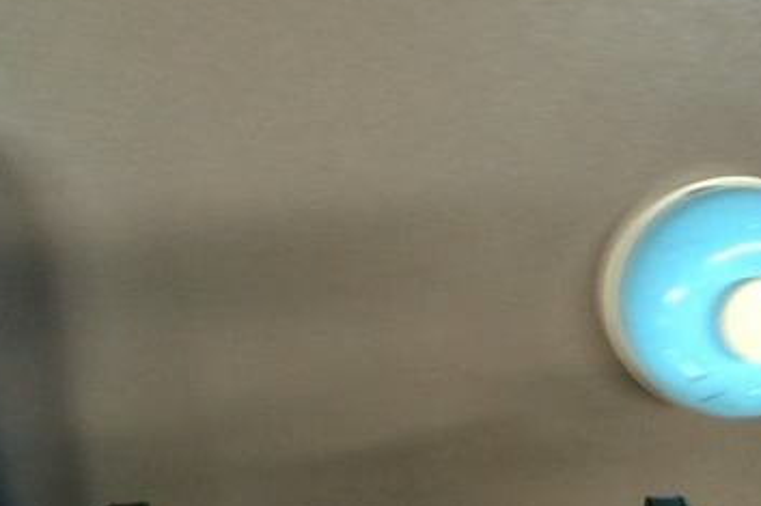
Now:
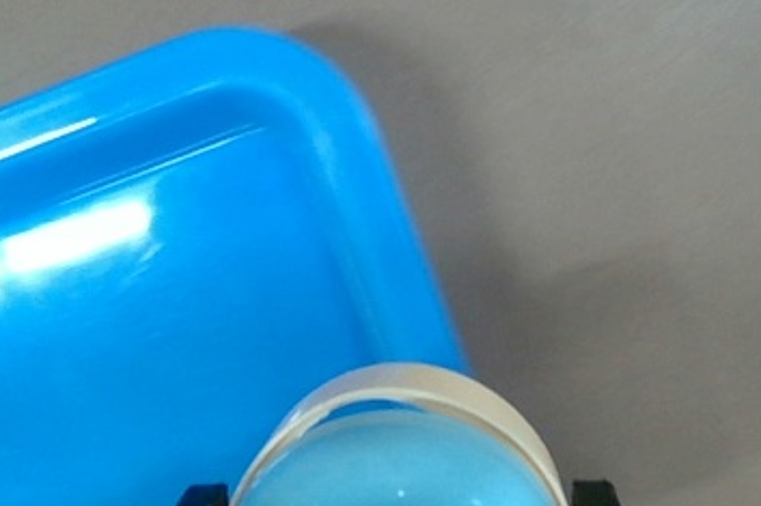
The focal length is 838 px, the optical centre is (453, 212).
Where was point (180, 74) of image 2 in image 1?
out of view
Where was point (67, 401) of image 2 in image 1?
out of view
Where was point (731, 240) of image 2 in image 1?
[260, 412]
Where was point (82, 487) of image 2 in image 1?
out of view
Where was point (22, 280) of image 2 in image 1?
out of view
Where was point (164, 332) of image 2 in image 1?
out of view
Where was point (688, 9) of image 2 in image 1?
[264, 199]
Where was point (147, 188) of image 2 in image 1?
out of view
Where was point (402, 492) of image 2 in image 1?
out of view
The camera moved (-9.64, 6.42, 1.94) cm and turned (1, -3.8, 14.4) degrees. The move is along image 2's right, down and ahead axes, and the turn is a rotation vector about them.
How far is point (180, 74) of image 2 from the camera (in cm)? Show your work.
Same point in image 1: out of view, so can't triangulate
Estimated depth ~ 19.3 cm
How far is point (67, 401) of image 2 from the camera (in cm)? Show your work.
Same point in image 1: out of view, so can't triangulate
Estimated depth ~ 23.3 cm
